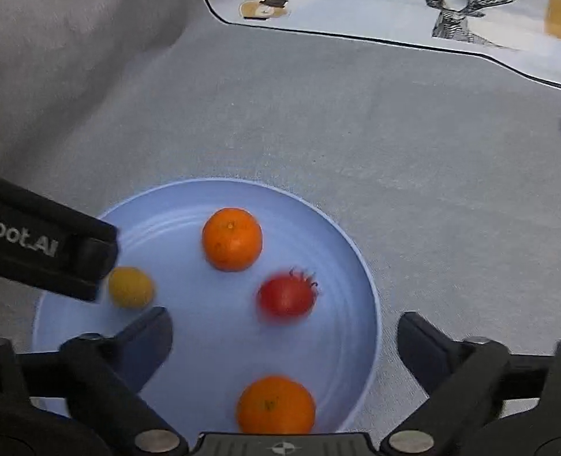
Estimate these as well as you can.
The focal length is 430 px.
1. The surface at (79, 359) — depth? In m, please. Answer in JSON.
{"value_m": 0.083}
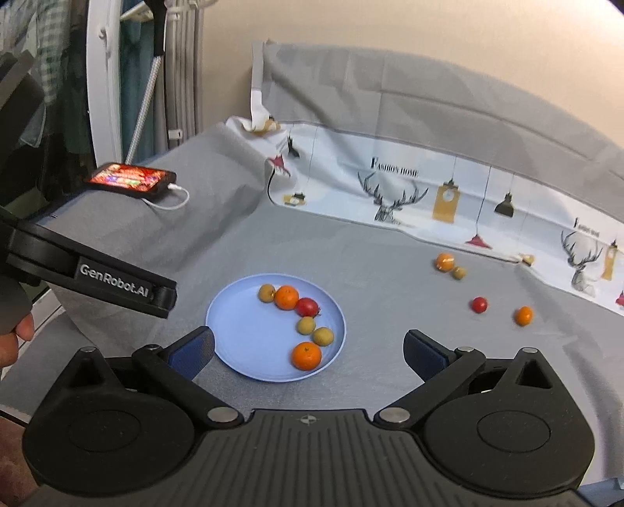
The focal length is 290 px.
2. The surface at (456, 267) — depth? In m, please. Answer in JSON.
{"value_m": 0.549}
